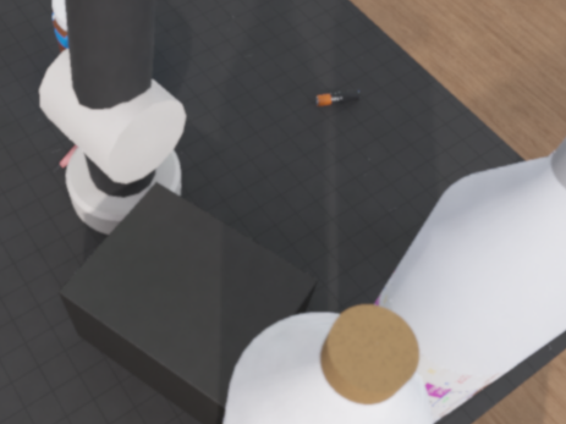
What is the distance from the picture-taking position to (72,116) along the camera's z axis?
18.32 inches

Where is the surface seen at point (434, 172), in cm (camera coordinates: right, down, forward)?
(14.5, -3.7, 64.5)

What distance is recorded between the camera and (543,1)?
81.49 inches

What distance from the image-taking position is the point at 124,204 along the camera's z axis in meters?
0.545

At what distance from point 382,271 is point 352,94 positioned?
0.196 m

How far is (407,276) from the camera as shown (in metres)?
0.366

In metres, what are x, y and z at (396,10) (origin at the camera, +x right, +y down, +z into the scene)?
(0.332, -0.599, 1.987)

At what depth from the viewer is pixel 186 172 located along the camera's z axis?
61.1 cm

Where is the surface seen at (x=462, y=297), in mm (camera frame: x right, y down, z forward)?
(85, 41, 318)

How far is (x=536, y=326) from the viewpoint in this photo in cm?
31.3

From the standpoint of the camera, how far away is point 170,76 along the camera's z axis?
67.2 cm

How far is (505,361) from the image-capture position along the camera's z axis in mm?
357

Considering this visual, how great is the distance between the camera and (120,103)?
0.452m
